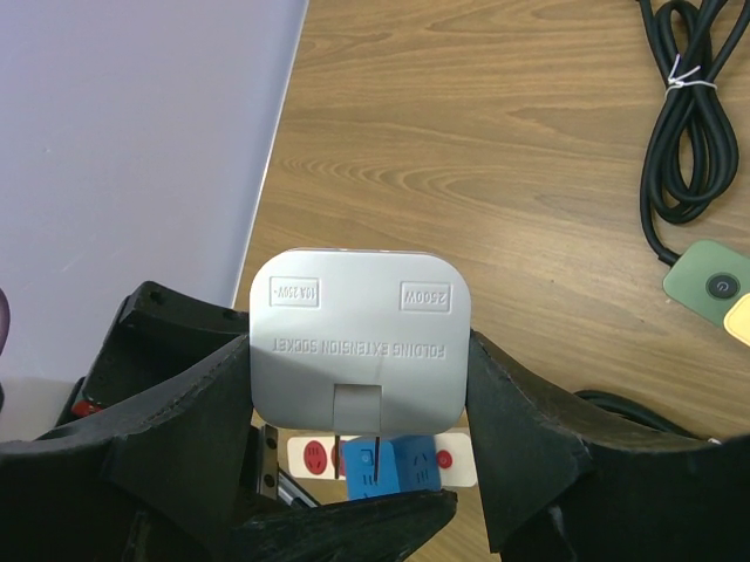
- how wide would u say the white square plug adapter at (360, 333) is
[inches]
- 2.4 inches.
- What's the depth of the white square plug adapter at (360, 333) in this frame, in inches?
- 5.2 inches.
